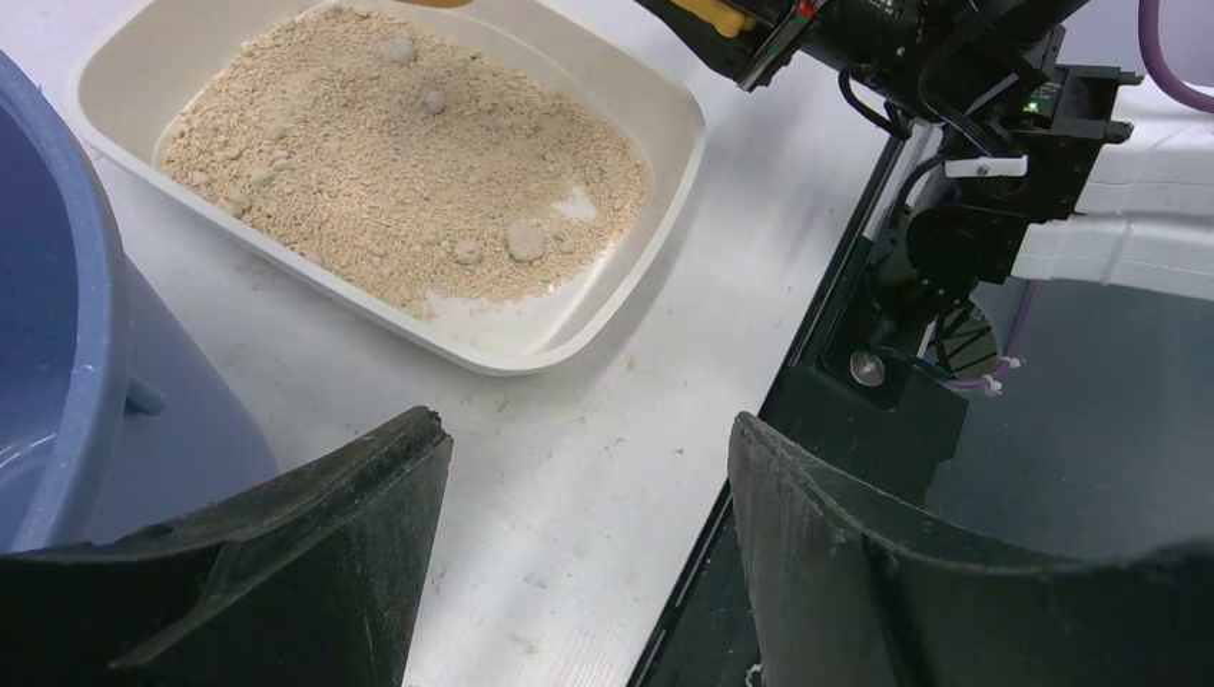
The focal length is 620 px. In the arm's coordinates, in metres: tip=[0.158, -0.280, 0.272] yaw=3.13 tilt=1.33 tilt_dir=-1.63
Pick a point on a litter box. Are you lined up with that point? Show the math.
Litter box: at (149, 67)
Spot straight below the gripper: (503, 555)
Offset right in the image: about -0.258 m
Offset up in the image: about 0.286 m
Image right, in the arm's axes = (cos(yaw), sin(yaw)) = (cos(3.13), sin(3.13)) = (-1.000, 0.012)
Image up, in the arm's axes = (-sin(yaw), cos(yaw)) = (-0.012, -1.000)
Move = offset right * image right + offset up * image up = -0.258 * (-1.000, 0.012) + 0.286 * (-0.012, -1.000) = (0.255, -0.289) m
Target = tip + move = (0.158, -0.280) + (0.255, -0.289) = (0.413, -0.569) m
Distance to move = sqrt(0.255^2 + (-0.289)^2) = 0.385 m
Lined up (within 0.02 m)? 0.385 >= 0.02, so no
